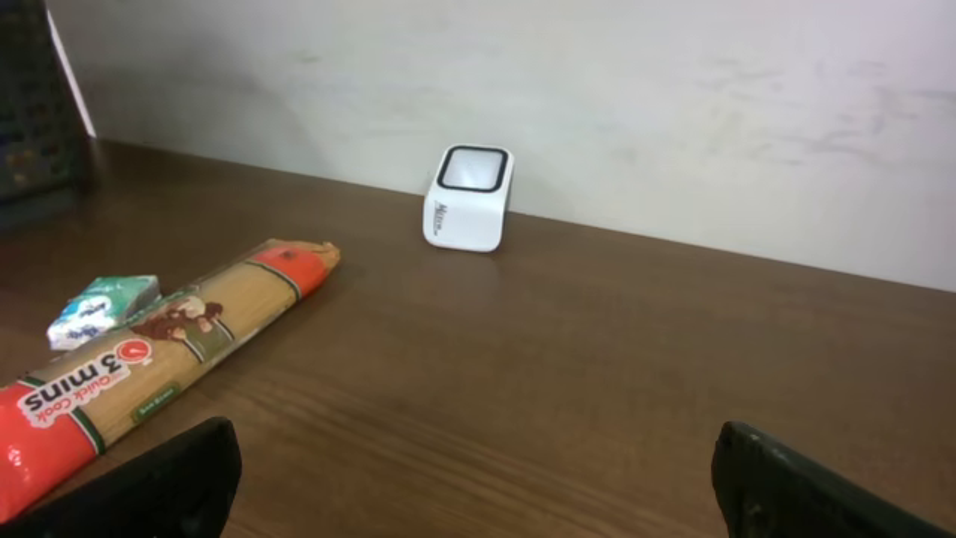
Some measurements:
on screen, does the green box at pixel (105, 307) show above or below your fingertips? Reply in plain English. In the shot, the green box at pixel (105, 307) is above the fingertips.
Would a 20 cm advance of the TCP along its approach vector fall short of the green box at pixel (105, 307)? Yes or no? Yes.
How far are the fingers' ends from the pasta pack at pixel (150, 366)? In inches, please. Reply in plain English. The distance from the fingertips to the pasta pack at pixel (150, 366) is 12.1 in.
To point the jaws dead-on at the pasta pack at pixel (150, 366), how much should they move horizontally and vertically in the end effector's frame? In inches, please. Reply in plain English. In gripper coordinates, pointing the fingers straight at the pasta pack at pixel (150, 366) calls for a shift of 8.4 in left and 4.7 in down.
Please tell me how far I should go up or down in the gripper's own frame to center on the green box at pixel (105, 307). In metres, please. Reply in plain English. The up/down offset of the green box at pixel (105, 307) from the tool axis, in the tool frame, is 0.112 m down.
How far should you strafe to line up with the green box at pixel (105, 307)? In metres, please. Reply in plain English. The side-to-side move that centers the gripper on the green box at pixel (105, 307) is 0.288 m left.
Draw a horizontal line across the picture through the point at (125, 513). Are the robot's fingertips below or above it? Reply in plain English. In the picture, the robot's fingertips are above the point at (125, 513).
